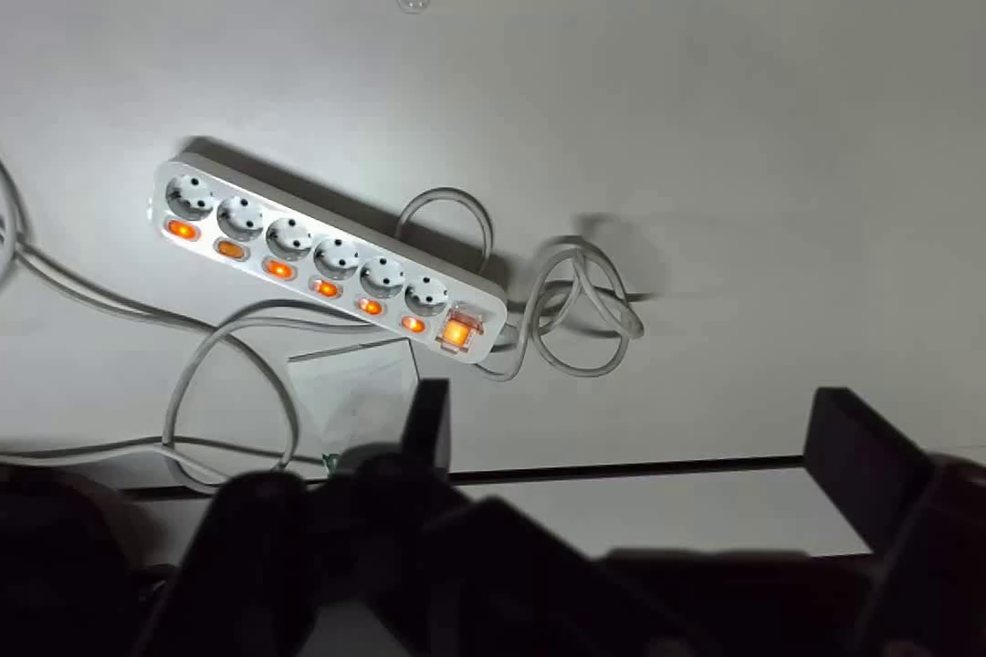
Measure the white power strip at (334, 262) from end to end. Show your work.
Physical size ≈ 31.1 cm
Opposite edges: (155, 186), (500, 332)
Size in the image = sqrt((500 - 155)^2 + (332 - 186)^2) = 375 px
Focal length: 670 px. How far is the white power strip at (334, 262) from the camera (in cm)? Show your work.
Depth = focal length * physical size / size in the image = 670 * 31.1 / 375 = 55.6 cm
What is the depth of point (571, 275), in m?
0.647
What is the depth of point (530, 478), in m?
0.777
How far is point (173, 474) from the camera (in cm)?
72.7
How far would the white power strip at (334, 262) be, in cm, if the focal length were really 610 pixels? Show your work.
Depth = focal length * physical size / size in the image = 610 * 31.1 / 375 = 50.6 cm
